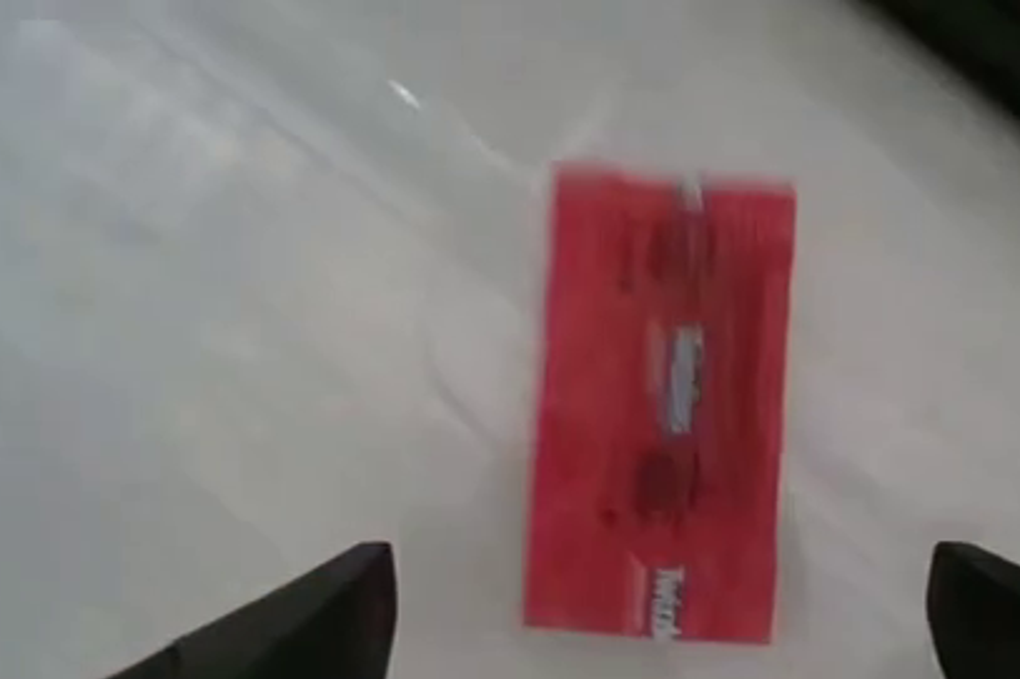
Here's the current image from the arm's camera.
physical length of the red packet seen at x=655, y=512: 12 centimetres
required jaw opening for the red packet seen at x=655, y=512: 6 centimetres
